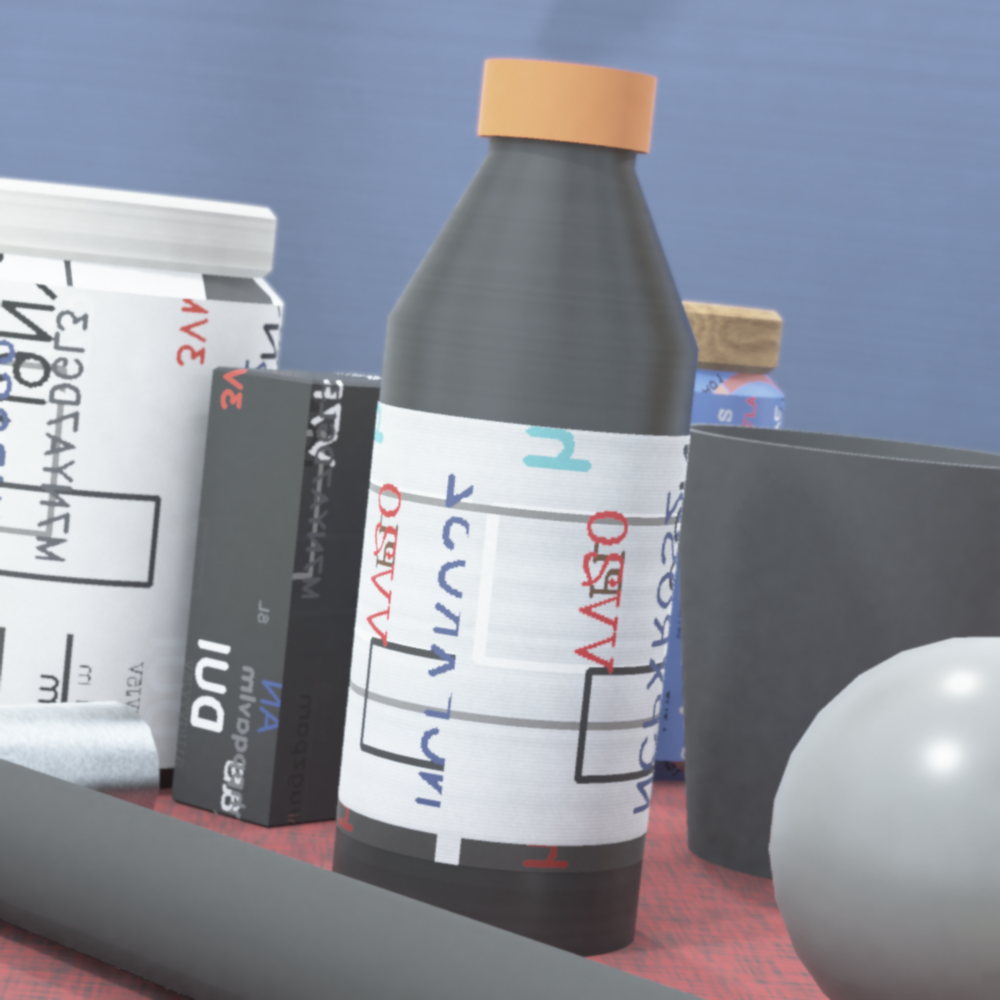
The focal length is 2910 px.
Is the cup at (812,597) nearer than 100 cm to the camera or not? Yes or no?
Yes

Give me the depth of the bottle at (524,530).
Approx. 48.6 cm

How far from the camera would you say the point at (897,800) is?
Approx. 42.6 cm

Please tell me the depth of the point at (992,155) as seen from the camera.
Approx. 114.1 cm

